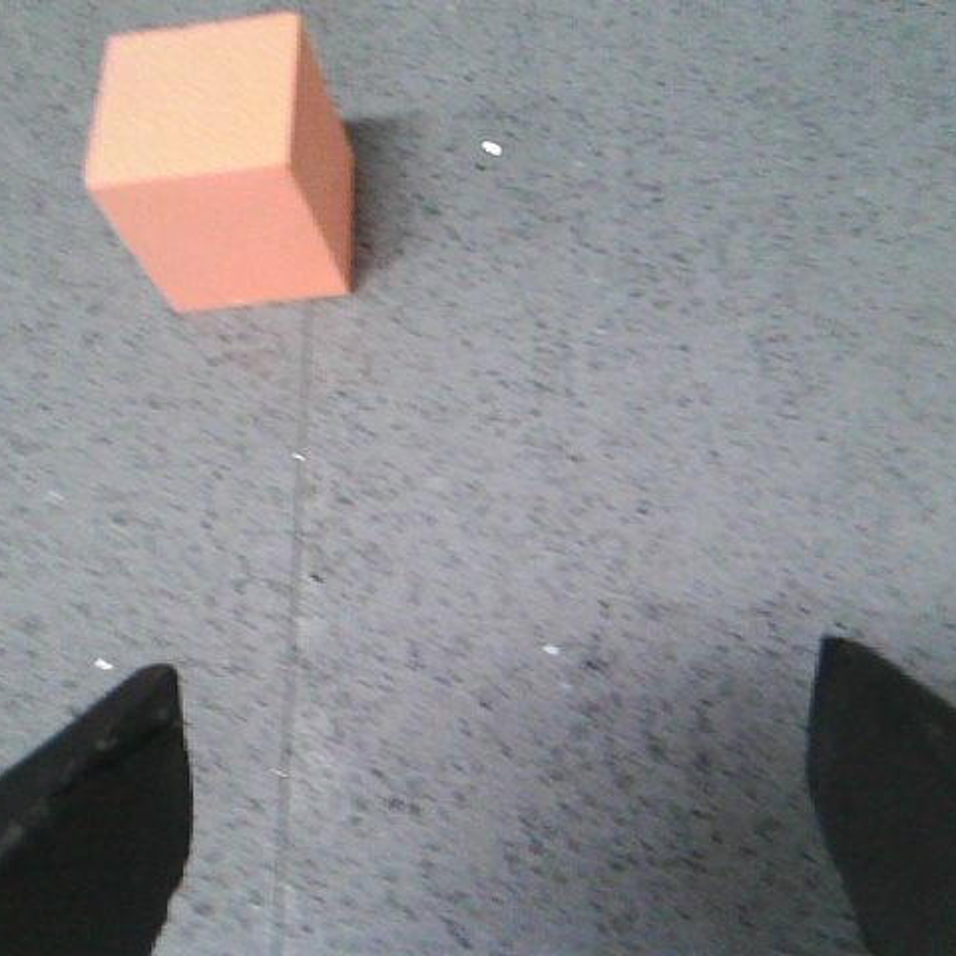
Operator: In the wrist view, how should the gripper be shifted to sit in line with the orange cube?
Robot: 77mm to the left; 49mm up
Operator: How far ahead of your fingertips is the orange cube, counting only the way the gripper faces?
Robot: 187mm
